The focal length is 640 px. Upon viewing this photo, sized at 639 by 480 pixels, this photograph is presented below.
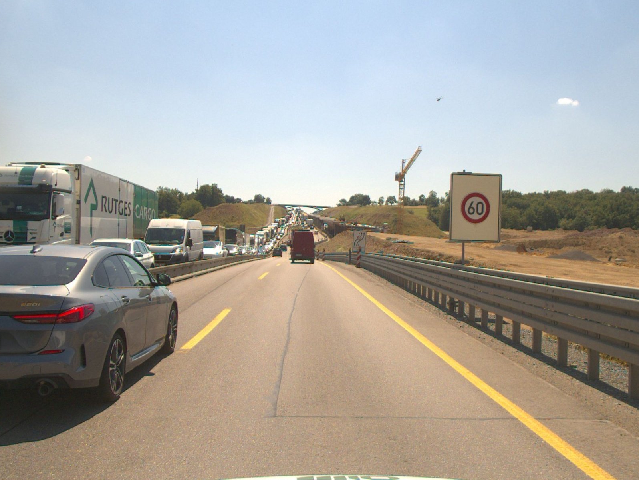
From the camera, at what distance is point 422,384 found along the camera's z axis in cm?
711

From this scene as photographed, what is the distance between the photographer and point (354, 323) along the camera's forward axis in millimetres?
12340

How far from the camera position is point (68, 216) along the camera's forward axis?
2278 centimetres

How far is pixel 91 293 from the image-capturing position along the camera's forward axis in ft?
18.6

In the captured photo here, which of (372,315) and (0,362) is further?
(372,315)

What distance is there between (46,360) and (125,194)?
87.2 ft

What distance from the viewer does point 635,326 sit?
666 cm

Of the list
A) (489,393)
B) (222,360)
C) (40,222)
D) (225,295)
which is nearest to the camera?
(489,393)

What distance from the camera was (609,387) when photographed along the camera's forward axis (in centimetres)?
735

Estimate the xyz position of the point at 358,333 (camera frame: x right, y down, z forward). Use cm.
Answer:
(68, 154, 1115)

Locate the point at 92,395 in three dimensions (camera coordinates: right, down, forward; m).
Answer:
(-1.91, 1.24, 5.42)

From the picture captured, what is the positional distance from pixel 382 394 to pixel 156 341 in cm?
287

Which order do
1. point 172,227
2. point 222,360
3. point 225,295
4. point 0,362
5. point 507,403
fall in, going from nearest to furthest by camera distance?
point 0,362 < point 507,403 < point 222,360 < point 225,295 < point 172,227

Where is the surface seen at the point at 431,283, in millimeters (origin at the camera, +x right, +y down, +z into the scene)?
(3124, 1168, 18024)

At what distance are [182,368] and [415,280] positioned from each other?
13698 mm

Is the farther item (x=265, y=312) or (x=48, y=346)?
(x=265, y=312)

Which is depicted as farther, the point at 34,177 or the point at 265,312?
the point at 34,177

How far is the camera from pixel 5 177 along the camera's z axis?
21.4 m

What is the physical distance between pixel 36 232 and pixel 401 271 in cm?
1313

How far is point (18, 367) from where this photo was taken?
4.40 meters

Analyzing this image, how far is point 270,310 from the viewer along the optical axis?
47.2 ft

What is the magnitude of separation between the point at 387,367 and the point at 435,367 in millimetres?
611

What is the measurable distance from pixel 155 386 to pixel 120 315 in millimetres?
1078
